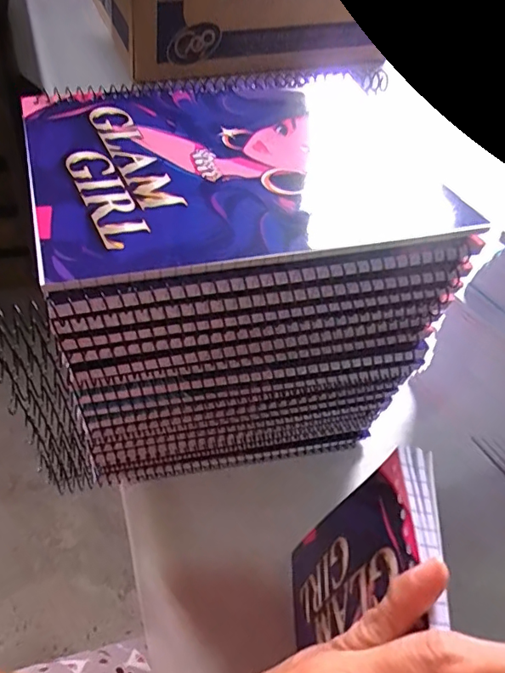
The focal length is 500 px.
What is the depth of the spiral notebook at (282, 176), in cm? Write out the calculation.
Edge pixels: (38, 274), (489, 222)
True span ≈ 22.9 cm
Span in the image = √((489 - 38)² + (274 - 222)²) = 454 px
Depth = focal length × true span / span in the image = 500 × 22.9 / 454 = 25.2 cm
